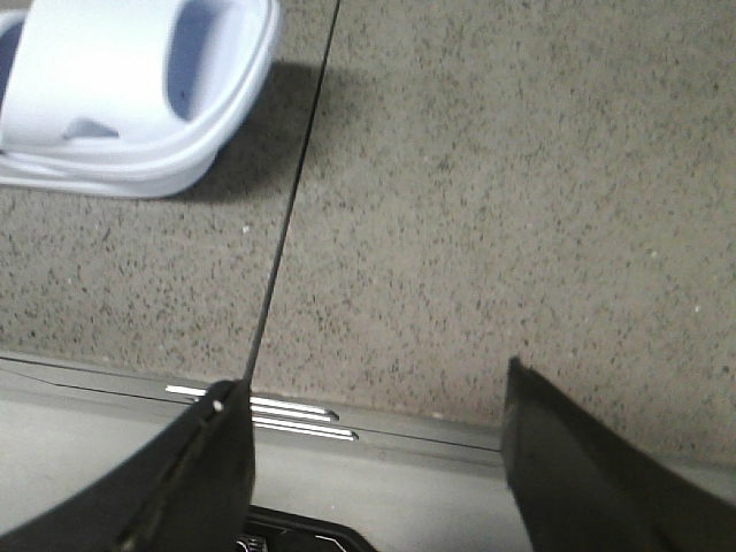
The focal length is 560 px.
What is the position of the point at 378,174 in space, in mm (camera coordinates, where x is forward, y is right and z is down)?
(329, 8, -51)

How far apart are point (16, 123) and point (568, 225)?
28.4 cm

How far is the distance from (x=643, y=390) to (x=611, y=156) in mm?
130

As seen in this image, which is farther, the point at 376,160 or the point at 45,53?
the point at 376,160

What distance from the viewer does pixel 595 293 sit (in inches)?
11.56

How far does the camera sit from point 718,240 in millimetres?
299

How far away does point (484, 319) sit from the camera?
0.292 m

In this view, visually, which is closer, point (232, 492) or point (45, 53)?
point (232, 492)

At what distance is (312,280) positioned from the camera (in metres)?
0.308

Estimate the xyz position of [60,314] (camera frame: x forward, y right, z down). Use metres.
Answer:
(0.310, -0.165, 0.028)

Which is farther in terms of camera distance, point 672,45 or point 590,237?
point 672,45

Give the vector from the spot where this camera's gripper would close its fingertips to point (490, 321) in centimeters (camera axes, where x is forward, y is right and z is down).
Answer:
(17.5, 6.2, -0.2)

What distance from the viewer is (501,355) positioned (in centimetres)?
28.5

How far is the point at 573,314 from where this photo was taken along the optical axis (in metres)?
0.290

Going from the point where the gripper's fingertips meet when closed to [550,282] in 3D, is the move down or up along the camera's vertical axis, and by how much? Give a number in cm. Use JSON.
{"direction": "up", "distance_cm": 2.2}

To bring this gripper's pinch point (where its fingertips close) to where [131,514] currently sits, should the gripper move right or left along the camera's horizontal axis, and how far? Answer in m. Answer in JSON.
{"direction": "left", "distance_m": 0.031}

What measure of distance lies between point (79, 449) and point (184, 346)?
94.1cm

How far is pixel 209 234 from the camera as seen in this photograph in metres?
0.323

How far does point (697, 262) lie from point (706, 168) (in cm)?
5.8

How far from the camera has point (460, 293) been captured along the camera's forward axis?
0.299 m

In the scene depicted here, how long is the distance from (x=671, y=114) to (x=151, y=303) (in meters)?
0.312

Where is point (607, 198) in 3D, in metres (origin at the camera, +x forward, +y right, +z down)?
(0.313, 0.134, -0.035)

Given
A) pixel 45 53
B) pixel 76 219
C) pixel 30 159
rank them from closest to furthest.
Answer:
pixel 45 53 < pixel 30 159 < pixel 76 219

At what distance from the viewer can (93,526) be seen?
0.067 meters

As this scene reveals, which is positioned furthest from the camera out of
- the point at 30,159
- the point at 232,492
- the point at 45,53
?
the point at 30,159

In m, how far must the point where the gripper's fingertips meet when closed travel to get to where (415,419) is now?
0.174

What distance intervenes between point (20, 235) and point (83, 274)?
49 mm
